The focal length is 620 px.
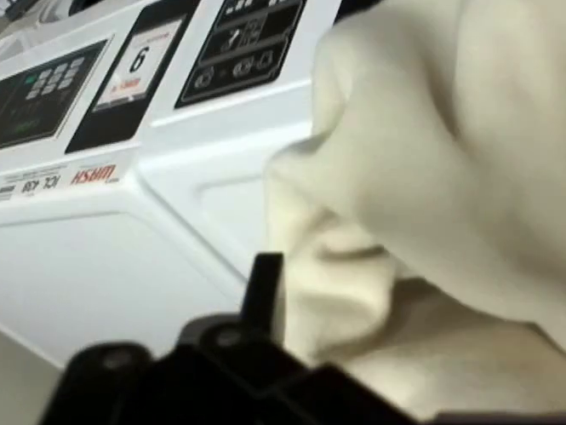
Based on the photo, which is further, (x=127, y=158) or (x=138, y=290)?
(x=138, y=290)

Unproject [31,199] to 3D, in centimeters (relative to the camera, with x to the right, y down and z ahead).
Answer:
(-23.7, -1.2, 61.5)

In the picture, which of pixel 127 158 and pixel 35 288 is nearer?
pixel 127 158

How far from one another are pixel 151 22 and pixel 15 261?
1.102 feet

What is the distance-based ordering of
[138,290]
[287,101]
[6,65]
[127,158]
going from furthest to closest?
[6,65] > [138,290] > [127,158] > [287,101]

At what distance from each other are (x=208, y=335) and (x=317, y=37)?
330 millimetres

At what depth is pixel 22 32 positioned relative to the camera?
41.88 inches

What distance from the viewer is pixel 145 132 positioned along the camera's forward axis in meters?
0.505

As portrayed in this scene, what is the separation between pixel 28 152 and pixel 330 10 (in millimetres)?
398

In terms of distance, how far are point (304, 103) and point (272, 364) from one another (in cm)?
29.0

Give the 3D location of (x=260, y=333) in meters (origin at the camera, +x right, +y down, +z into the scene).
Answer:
(-0.004, 0.023, 0.120)

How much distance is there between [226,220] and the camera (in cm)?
48.9

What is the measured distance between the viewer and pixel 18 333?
1064 mm

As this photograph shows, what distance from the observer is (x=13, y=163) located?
686 mm

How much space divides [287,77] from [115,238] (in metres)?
0.276

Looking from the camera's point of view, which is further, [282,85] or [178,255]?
[178,255]

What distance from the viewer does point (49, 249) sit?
70.3 cm

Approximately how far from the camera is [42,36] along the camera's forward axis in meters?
0.942

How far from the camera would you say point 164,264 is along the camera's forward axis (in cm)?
60.5

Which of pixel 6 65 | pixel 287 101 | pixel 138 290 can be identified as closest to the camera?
pixel 287 101

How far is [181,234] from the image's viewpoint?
53.5cm

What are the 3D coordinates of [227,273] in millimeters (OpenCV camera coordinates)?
(-48, 54, 561)

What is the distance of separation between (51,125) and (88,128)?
0.285ft
